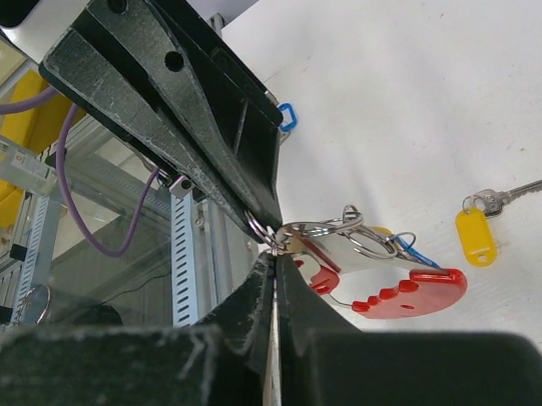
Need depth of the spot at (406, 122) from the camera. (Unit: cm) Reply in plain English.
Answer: The spot at (406, 122) appears at a camera distance of 37.7cm.
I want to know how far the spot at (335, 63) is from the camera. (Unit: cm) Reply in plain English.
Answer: The spot at (335, 63) appears at a camera distance of 47.7cm.
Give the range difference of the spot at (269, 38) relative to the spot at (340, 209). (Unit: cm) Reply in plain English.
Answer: The camera's distance to the spot at (269, 38) is greater than its distance to the spot at (340, 209) by 21.1cm.
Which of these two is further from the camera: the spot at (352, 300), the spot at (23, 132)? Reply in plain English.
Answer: In this photo, of the spot at (352, 300) and the spot at (23, 132), the more distant one is the spot at (23, 132).
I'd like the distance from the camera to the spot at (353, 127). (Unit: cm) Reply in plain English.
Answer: The depth at the spot at (353, 127) is 41.3cm.
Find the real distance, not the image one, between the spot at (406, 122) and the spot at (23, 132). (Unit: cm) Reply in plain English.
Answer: Between the spot at (406, 122) and the spot at (23, 132), the distance is 269.9cm.
